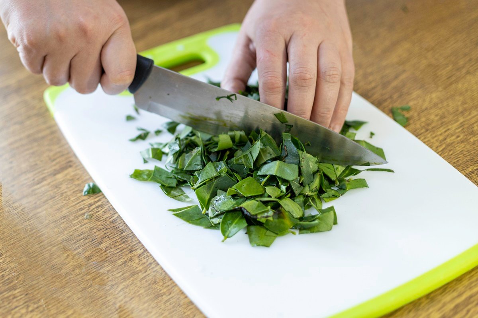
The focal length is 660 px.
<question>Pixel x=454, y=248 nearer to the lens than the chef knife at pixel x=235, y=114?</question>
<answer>Yes.</answer>
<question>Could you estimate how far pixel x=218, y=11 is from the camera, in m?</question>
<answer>Approximately 0.685m.</answer>
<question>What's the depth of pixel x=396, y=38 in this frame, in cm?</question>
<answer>Approximately 61.7cm.</answer>
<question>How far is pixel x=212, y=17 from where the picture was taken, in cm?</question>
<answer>Approximately 67.7cm.</answer>
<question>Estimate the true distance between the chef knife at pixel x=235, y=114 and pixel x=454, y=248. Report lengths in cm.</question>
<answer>Approximately 17.8cm.</answer>
